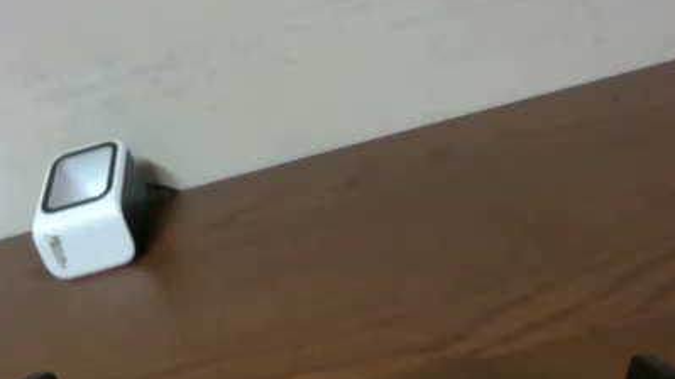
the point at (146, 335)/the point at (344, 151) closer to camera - the point at (146, 335)
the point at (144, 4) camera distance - 53 cm
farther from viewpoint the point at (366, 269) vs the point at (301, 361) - the point at (366, 269)
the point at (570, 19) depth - 55 cm
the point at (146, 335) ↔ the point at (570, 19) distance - 49 cm
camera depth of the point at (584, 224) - 39 cm
